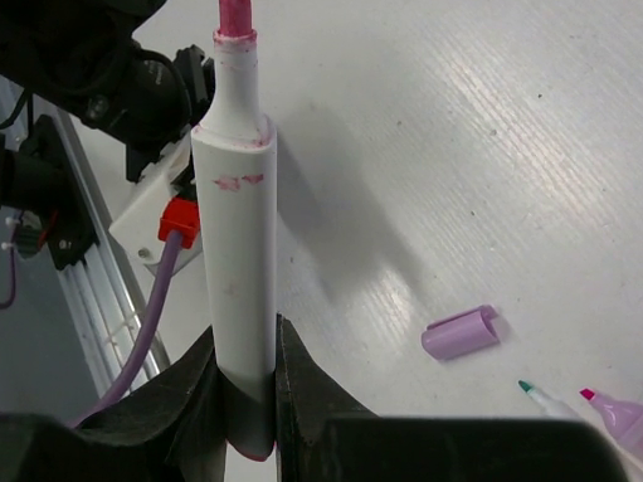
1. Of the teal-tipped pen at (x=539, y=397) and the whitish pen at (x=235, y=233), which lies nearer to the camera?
The whitish pen is closer.
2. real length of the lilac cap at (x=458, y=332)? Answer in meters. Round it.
That's around 0.04 m.
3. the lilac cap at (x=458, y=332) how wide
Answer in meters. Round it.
That'd be about 0.02 m.
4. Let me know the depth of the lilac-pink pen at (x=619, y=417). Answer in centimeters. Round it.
I'd estimate 25 cm.
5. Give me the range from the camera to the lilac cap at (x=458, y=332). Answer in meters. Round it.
Estimated at 0.29 m.
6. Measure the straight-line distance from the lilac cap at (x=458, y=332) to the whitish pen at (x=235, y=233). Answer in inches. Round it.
My estimate is 10 in.
